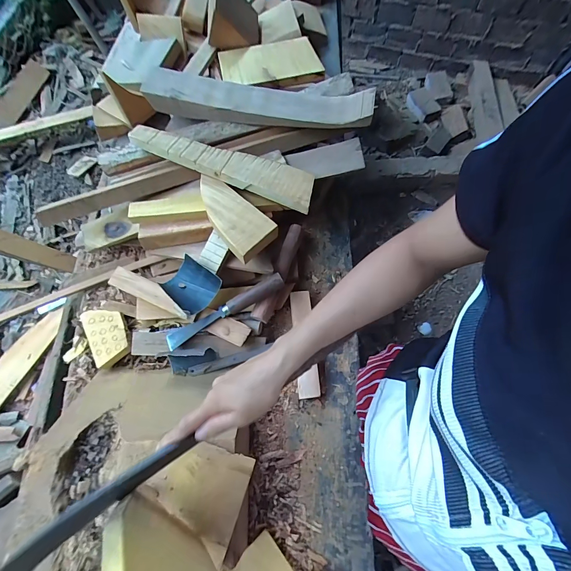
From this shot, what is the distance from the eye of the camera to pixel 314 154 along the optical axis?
716mm

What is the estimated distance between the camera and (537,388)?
14.9 centimetres

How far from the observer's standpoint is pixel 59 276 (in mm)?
1357

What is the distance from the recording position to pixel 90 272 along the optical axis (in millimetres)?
743

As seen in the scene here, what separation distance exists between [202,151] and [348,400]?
601mm

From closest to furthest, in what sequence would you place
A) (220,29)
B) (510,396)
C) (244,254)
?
1. (510,396)
2. (244,254)
3. (220,29)

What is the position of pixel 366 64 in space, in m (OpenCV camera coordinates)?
(0.456, -1.247, 1.806)

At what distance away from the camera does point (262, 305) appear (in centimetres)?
65.6

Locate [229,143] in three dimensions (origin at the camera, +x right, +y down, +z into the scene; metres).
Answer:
(-0.129, -0.330, 0.744)

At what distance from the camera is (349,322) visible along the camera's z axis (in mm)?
368

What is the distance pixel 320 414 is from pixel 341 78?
0.727 metres

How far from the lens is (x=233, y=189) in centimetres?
66.8

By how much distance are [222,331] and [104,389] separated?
0.249m

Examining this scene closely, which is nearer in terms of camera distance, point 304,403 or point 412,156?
point 304,403

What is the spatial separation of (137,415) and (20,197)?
1477mm

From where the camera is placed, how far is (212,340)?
0.654 m

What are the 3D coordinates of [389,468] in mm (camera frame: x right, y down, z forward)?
(115, 203, 356)

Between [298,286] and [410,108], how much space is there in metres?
1.546

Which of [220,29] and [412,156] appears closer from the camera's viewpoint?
[220,29]

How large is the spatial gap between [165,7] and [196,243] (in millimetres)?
762

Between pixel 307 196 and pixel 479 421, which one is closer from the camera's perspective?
pixel 479 421

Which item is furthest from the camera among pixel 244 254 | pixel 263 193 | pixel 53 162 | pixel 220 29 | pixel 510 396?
pixel 53 162

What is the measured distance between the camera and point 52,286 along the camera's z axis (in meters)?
1.354
